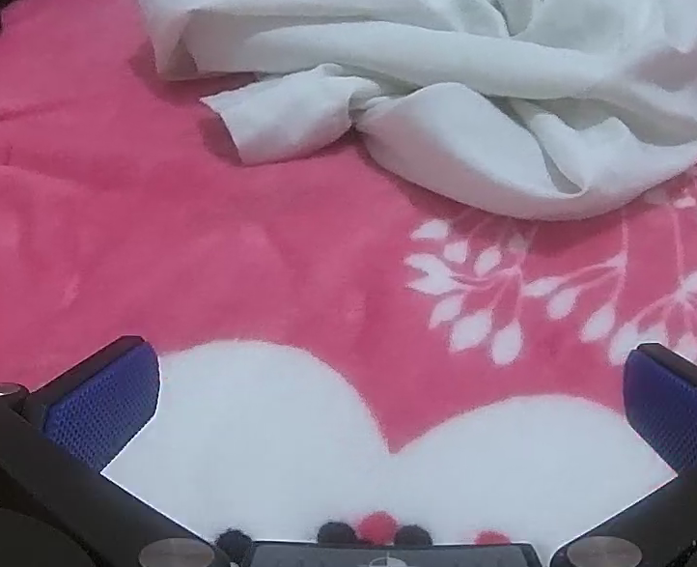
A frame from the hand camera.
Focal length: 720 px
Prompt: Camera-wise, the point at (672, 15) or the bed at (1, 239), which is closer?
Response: bed at (1, 239)

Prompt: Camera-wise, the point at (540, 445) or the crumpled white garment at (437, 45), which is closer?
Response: point at (540, 445)

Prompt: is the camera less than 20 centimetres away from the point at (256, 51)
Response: Nope

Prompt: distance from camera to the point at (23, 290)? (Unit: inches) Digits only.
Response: 9.7

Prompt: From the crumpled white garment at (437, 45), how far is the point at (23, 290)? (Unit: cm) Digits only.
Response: 19.5

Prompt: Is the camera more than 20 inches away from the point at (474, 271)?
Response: Nope

